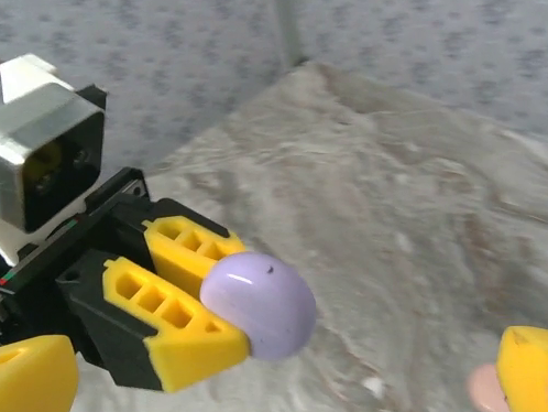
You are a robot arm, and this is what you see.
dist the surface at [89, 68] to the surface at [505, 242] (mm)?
656 millimetres.
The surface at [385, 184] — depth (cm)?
60.6 centimetres.
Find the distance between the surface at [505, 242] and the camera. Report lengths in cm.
50.0 centimetres.
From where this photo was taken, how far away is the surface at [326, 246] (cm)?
56.1 centimetres.
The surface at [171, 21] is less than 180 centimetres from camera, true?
Yes.
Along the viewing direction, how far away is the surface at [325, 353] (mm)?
466 millimetres.
